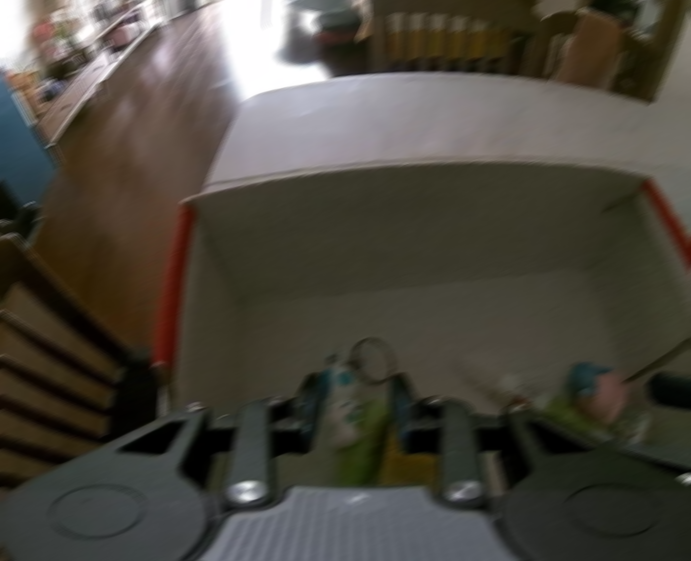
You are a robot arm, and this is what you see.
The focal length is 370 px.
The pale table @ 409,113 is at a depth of 378mm.
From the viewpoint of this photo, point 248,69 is 2054mm away.
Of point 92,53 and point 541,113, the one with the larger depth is point 92,53.
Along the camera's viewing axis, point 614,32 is 660mm out.
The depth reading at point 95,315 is 1146mm.
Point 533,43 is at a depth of 699mm.
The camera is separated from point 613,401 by 176mm.
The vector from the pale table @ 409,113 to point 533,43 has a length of 659mm.
